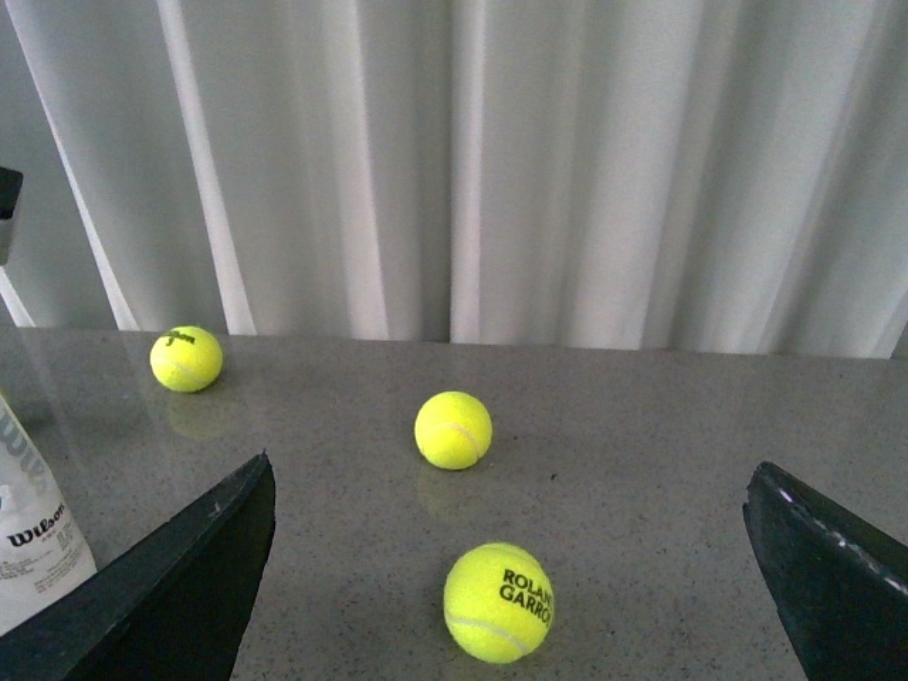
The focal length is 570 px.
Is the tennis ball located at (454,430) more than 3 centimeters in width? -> Yes
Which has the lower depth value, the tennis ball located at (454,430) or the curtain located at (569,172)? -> The tennis ball
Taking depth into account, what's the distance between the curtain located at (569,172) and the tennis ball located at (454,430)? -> 32.6 centimeters
